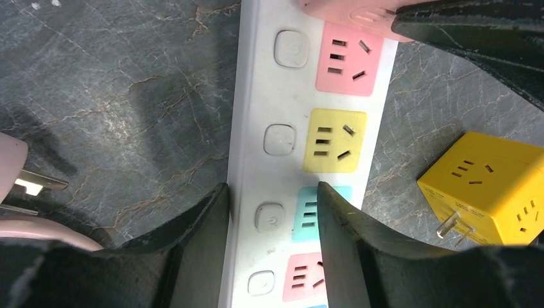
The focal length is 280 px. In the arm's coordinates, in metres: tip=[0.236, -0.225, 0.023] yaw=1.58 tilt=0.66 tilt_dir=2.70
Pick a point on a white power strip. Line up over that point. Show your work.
White power strip: pixel (278, 97)
Where the gripper would land: (272, 189)
Gap right in the image ≈ 0.000 m
Gap up in the image ≈ 0.050 m
Image right, in the arm's axes = (cos(yaw), sin(yaw)) = (cos(1.58), sin(1.58)) = (-0.009, 1.000)
Image up, in the arm's axes = (-sin(yaw), cos(yaw)) = (-1.000, -0.009)
Move = gap right * image right + gap up * image up = 0.000 * (-0.009, 1.000) + 0.050 * (-1.000, -0.009) = (-0.050, 0.000) m
New position = tip + move = (0.236, -0.225) + (-0.050, 0.000) = (0.186, -0.225) m
Length of the move = sqrt((-0.050)^2 + 0.000^2) = 0.050 m
Lined up before the move (within 0.02 m)? 0.050 >= 0.02, so no
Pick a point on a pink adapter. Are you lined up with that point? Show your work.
Pink adapter: pixel (367, 15)
Where the gripper would land: (272, 189)
Gap right in the image ≈ 0.029 m
Gap up in the image ≈ 0.082 m
Image right, in the arm's axes = (cos(yaw), sin(yaw)) = (cos(1.58), sin(1.58)) = (-0.009, 1.000)
Image up, in the arm's axes = (-sin(yaw), cos(yaw)) = (-1.000, -0.009)
Move = gap right * image right + gap up * image up = 0.029 * (-0.009, 1.000) + 0.082 * (-1.000, -0.009) = (-0.082, 0.028) m
New position = tip + move = (0.236, -0.225) + (-0.082, 0.028) = (0.154, -0.197) m
Length of the move = sqrt((-0.082)^2 + 0.028^2) = 0.087 m
Lined up (within 0.02 m)? 0.087 >= 0.02, so no
